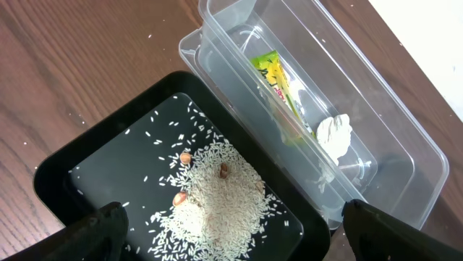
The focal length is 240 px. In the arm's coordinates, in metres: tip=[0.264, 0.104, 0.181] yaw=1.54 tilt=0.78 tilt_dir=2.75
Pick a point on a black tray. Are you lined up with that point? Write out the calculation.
Black tray: at (108, 158)
Going straight down, the gripper lands at: (178, 202)
Error right in the image ~ -0.079 m
Error up in the image ~ 0.047 m
Image right, in the arm's axes = (cos(yaw), sin(yaw)) = (cos(1.54), sin(1.54)) = (0.031, 1.000)
Image up, in the arm's axes = (-sin(yaw), cos(yaw)) = (-1.000, 0.031)
Move = error right * image right + error up * image up = -0.079 * (0.031, 1.000) + 0.047 * (-1.000, 0.031) = (-0.049, -0.078) m
New position = tip + move = (0.264, 0.104) + (-0.049, -0.078) = (0.215, 0.026) m
Length of the move = sqrt((-0.049)**2 + (-0.078)**2) = 0.092 m
Lined up (within 0.02 m)? 0.092 >= 0.02, so no
